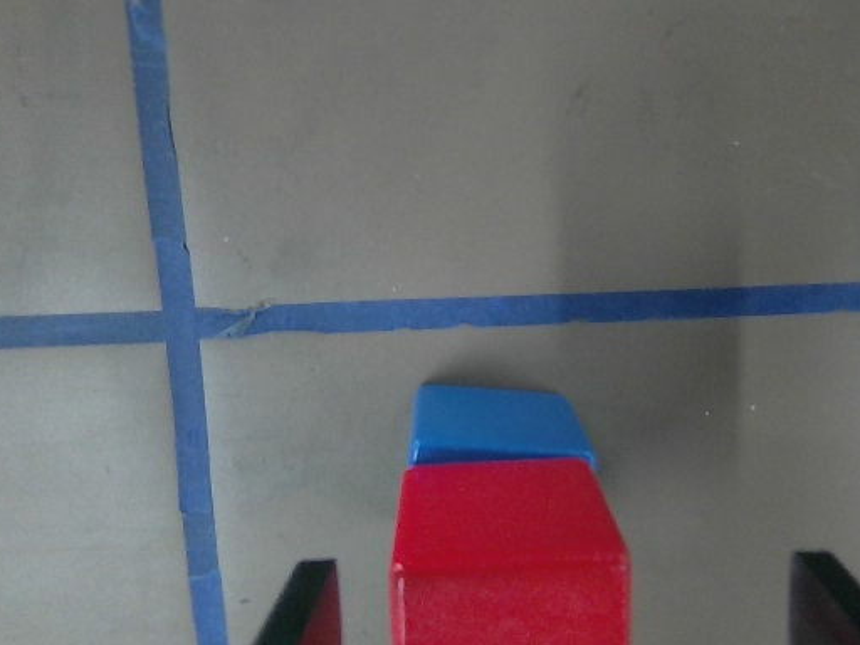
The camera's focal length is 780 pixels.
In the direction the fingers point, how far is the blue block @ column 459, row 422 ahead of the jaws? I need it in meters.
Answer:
0.059 meters
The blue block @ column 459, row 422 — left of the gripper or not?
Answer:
yes
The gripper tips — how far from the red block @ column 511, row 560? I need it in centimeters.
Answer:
1.1 centimeters
